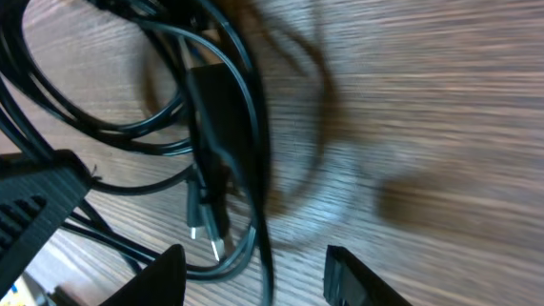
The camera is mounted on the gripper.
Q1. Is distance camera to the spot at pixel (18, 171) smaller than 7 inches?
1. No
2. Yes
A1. 2. Yes

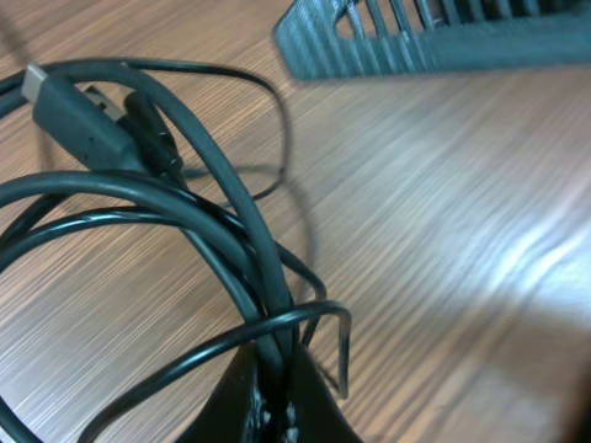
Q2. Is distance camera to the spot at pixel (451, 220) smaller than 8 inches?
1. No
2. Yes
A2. 1. No

